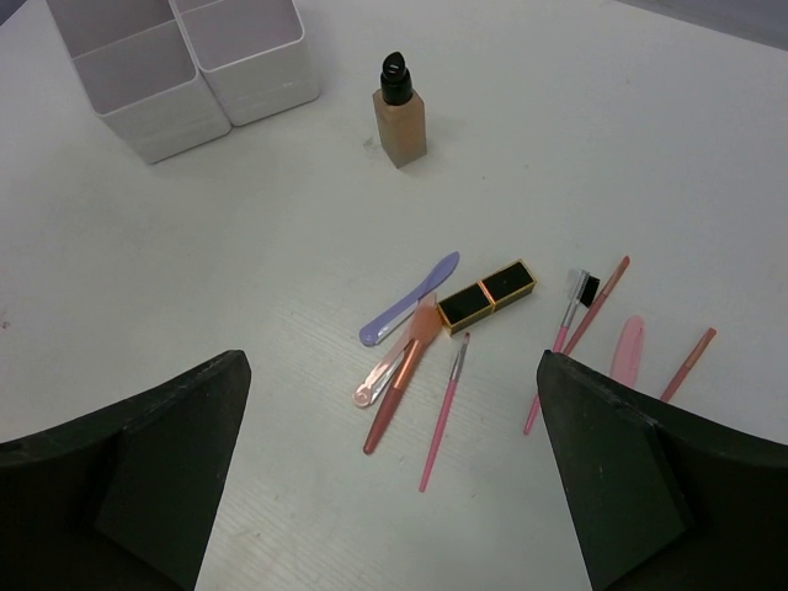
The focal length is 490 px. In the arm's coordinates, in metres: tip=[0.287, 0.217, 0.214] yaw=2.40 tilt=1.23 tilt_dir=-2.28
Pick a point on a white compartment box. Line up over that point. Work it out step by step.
White compartment box: at (145, 89)
Where the gripper would land: (422, 432)
Offset right in the image ≈ -0.240 m
Offset up in the image ≈ 0.294 m
Image right, in the arm's axes = (cos(yaw), sin(yaw)) = (cos(2.40), sin(2.40)) = (-0.737, 0.675)
Image up, in the arm's axes = (-sin(yaw), cos(yaw)) = (-0.675, -0.737)
Move = offset right · image right + offset up · image up = -0.240 · (-0.737, 0.675) + 0.294 · (-0.675, -0.737) = (-0.022, -0.379) m
Goal = tip + move = (0.287, 0.217) + (-0.022, -0.379) = (0.265, -0.162) m
Length of the move = √((-0.022)² + (-0.379)²) = 0.380 m
Lined up already (within 0.02 m)? 0.380 ≥ 0.02, so no
